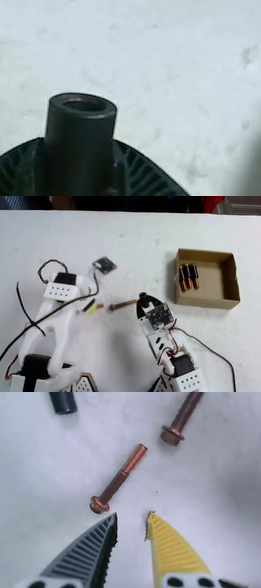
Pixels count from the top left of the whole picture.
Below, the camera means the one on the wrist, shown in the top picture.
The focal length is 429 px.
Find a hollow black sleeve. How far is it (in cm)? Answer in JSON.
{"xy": [77, 161], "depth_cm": 12.1}
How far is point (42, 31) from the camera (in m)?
0.306
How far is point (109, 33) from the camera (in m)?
0.320
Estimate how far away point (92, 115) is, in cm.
12.0
